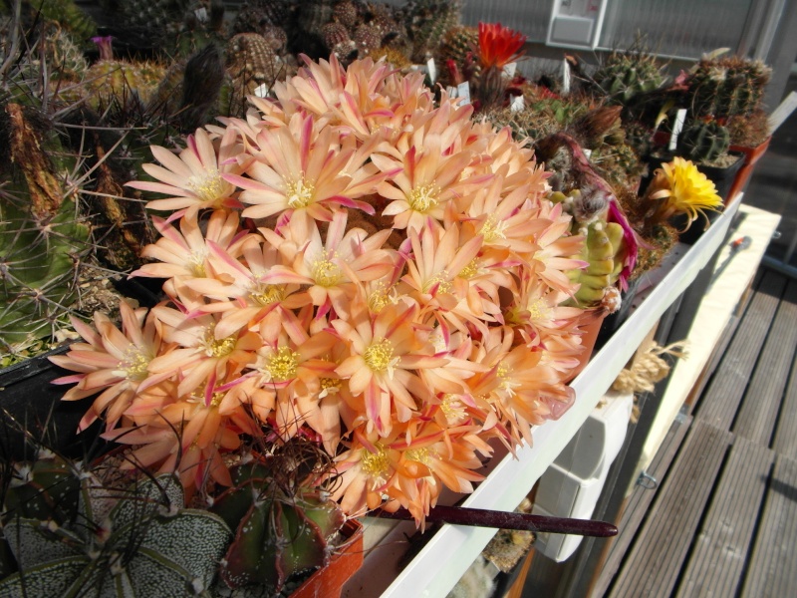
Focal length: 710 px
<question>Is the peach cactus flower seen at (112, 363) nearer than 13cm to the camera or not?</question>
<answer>no</answer>
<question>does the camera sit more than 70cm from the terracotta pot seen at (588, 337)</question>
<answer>no</answer>
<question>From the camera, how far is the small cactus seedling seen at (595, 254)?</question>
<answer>45.6cm</answer>
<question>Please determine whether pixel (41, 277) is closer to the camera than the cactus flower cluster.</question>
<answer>no</answer>
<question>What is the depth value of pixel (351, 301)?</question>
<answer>29.9cm</answer>
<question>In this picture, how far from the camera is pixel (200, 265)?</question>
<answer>31.6cm</answer>
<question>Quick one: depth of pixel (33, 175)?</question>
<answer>33.8cm</answer>
